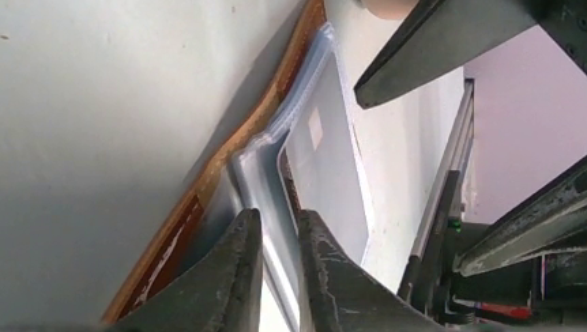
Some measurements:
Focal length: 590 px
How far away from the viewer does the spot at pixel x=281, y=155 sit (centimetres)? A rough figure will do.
About 15 centimetres.
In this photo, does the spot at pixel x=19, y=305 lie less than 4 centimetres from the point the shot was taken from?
no
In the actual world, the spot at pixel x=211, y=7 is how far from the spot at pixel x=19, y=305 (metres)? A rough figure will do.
Straight line: 0.08 metres.
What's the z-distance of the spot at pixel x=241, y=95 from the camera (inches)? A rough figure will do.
Somewhere near 6 inches.
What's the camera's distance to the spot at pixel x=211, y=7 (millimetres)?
The spot at pixel x=211, y=7 sits about 136 millimetres away.
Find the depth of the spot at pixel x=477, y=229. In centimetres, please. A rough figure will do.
It's about 47 centimetres away.
